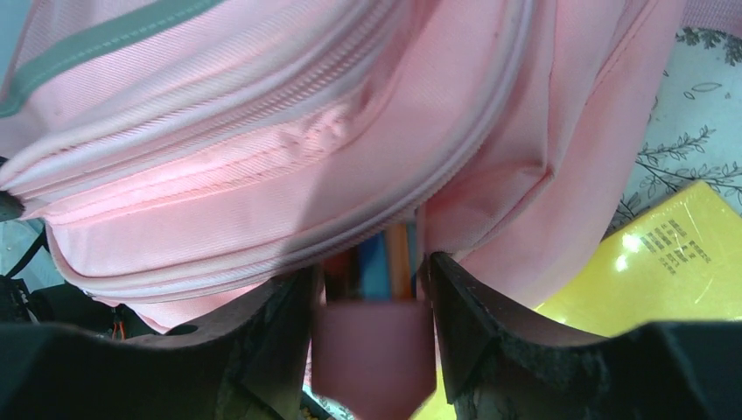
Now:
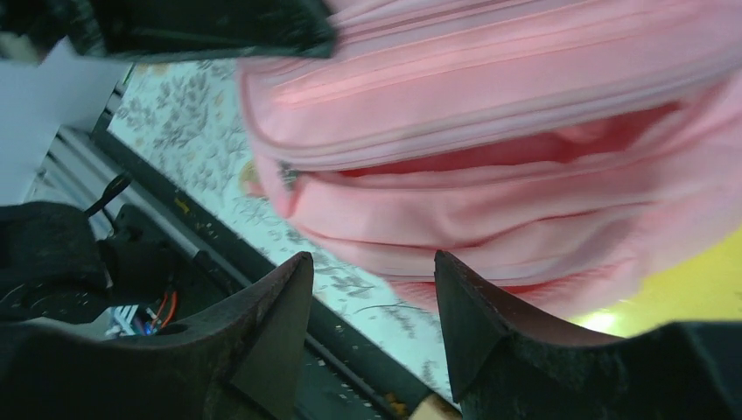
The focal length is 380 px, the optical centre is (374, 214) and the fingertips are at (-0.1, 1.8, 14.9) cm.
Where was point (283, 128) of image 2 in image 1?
[76, 250]
